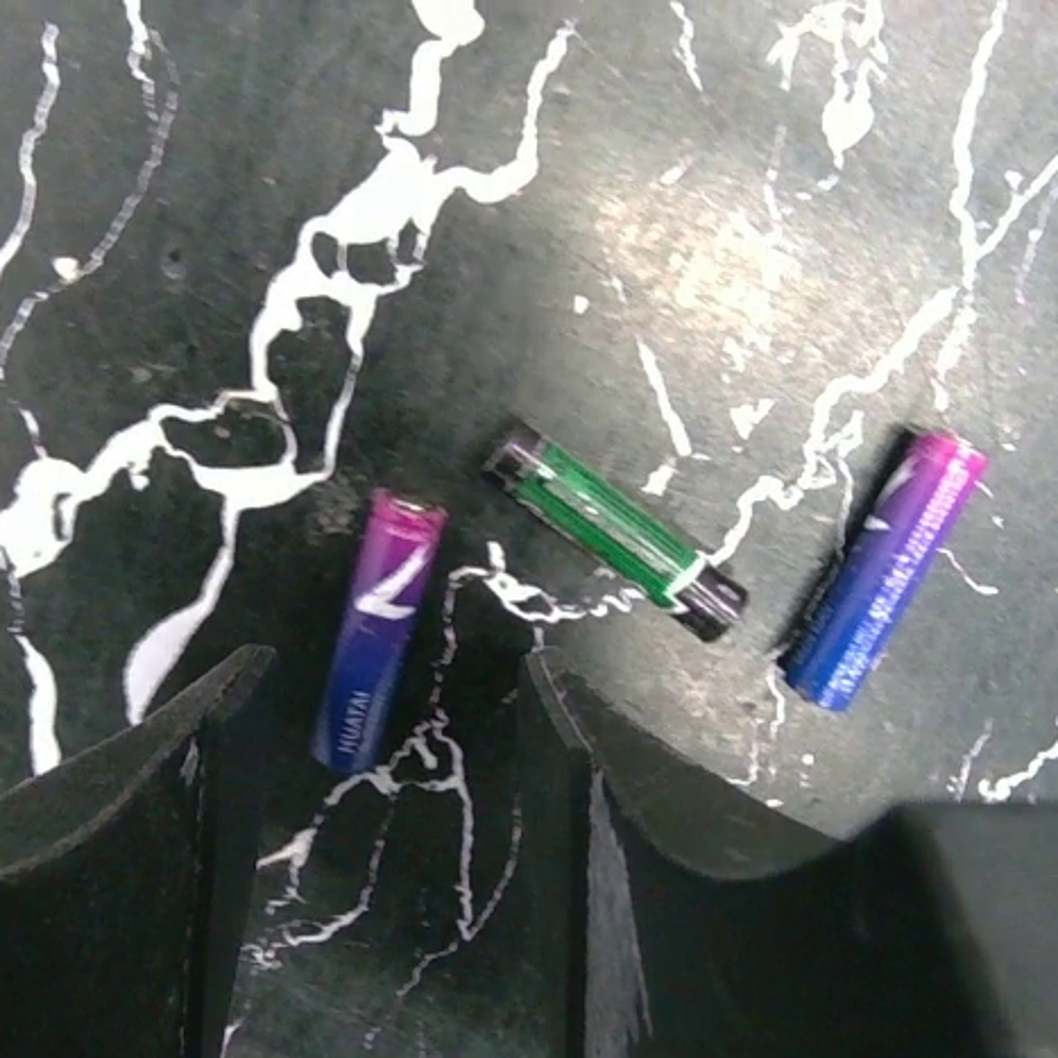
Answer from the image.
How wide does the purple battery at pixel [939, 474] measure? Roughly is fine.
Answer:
Roughly 0.01 metres
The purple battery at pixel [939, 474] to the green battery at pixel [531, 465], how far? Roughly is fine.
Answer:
Roughly 0.06 metres
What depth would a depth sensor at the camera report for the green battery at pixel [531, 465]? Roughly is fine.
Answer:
Roughly 0.14 metres
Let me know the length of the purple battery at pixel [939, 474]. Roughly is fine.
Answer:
Roughly 0.04 metres
